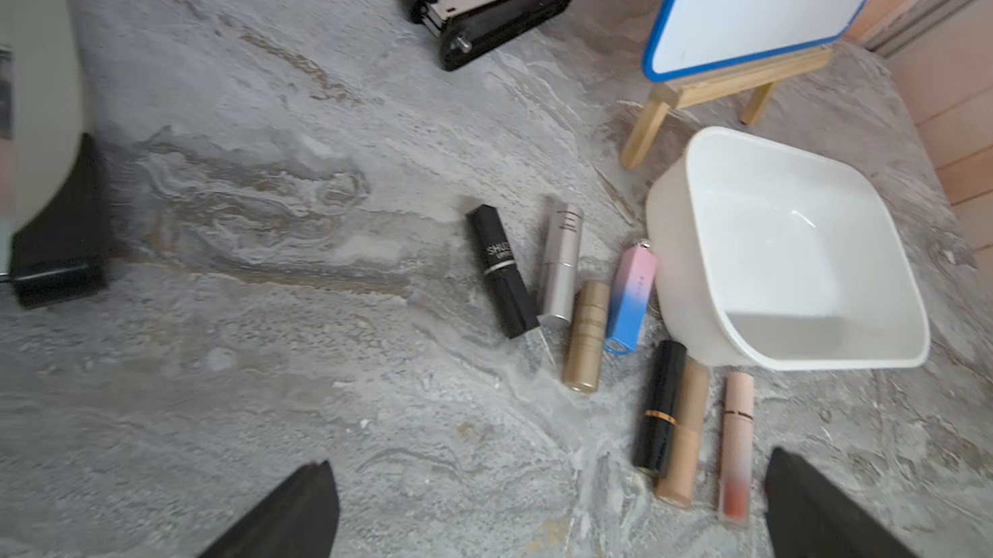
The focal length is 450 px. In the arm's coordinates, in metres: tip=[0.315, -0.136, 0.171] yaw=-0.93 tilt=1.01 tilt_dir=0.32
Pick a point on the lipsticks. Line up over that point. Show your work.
Lipsticks: at (502, 269)
Where the gripper would land: (406, 468)
Error right in the image ≈ 0.038 m
Error up in the image ≈ 0.096 m
Image right, in the arm's axes = (cos(yaw), sin(yaw)) = (cos(-0.93), sin(-0.93)) = (0.598, -0.802)
Image up, in the arm's axes = (-sin(yaw), cos(yaw)) = (0.802, 0.598)
Move = error right × image right + error up × image up = 0.038 × (0.598, -0.802) + 0.096 × (0.802, 0.598) = (0.100, 0.027) m
New position = tip + move = (0.315, -0.136) + (0.100, 0.027) = (0.415, -0.109) m
Length of the move = √(0.100² + 0.027²) = 0.104 m
Lined up to begin with (within 0.02 m)? 0.104 ≥ 0.02, so no
